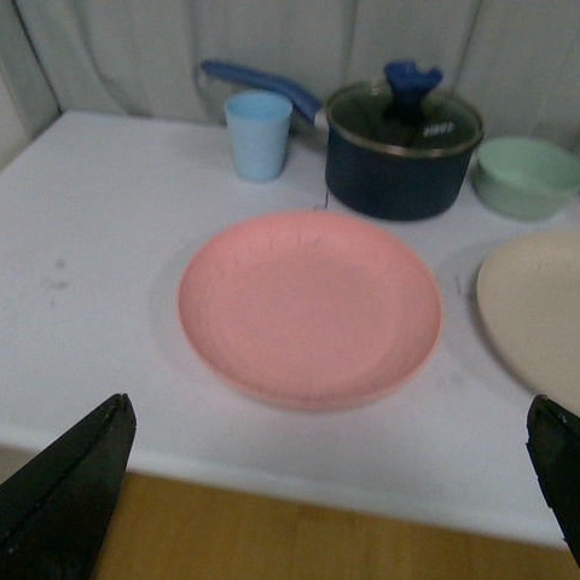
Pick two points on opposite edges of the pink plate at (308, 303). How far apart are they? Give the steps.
True size ~ 22.4 cm
Opposite edges: (178, 309), (441, 309)
Apparent size = 441 - 178 = 263 px
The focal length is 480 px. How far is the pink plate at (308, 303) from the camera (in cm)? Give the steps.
Depth = focal length * true size / apparent size = 480 * 22.4 / 263 = 40.9 cm
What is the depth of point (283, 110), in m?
0.559
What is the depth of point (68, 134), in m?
0.660
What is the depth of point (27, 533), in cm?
6.5
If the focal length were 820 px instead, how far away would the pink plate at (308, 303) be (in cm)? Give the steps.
Depth = focal length * true size / apparent size = 820 * 22.4 / 263 = 69.8 cm
